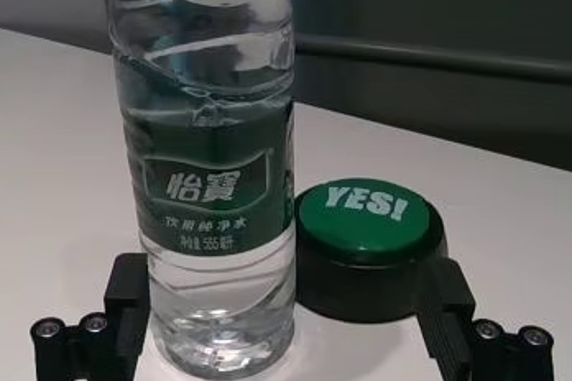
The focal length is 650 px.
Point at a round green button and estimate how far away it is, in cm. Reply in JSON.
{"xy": [367, 220], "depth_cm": 30.6}
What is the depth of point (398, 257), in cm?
28.9
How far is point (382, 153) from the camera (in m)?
0.431
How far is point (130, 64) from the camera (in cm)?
21.3
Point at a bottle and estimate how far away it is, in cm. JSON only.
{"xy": [199, 13], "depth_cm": 19.4}
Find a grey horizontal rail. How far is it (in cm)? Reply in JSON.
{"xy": [498, 64], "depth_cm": 69.2}
